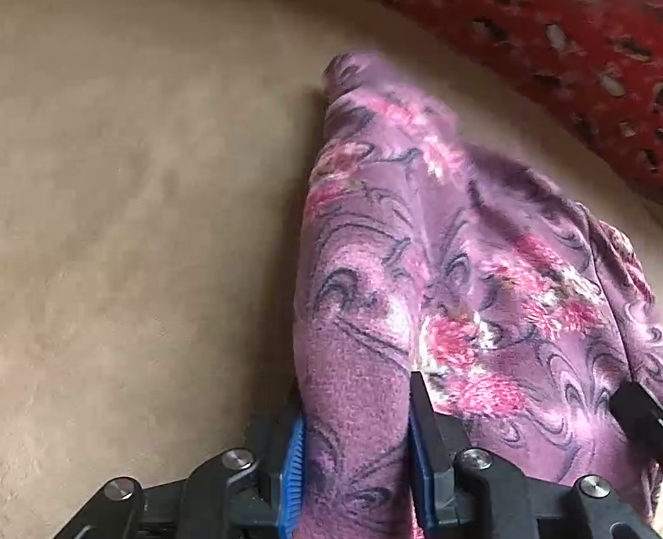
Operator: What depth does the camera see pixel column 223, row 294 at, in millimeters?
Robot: about 155 millimeters
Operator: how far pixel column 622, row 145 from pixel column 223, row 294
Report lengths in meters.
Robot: about 0.493 meters
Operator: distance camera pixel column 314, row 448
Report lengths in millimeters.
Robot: about 88 millimeters
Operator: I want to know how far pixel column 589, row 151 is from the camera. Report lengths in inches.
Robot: about 13.6 inches
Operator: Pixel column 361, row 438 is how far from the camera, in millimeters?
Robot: about 87 millimeters
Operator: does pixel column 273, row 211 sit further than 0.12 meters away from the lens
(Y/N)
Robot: Y
